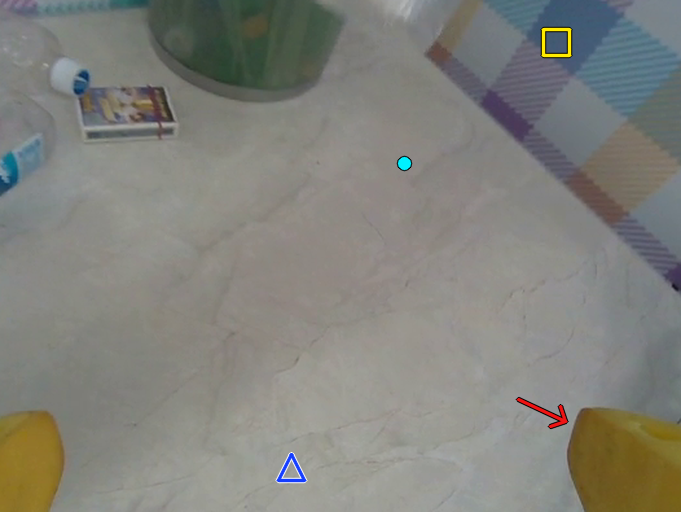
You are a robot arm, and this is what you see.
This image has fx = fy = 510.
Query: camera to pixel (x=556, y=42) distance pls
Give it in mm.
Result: 686mm
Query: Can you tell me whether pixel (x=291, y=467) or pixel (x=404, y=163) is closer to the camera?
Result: pixel (x=291, y=467)
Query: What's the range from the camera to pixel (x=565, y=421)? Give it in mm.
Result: 450mm
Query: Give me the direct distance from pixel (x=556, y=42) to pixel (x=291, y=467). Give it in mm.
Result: 633mm
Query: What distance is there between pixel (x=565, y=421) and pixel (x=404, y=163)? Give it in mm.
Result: 306mm
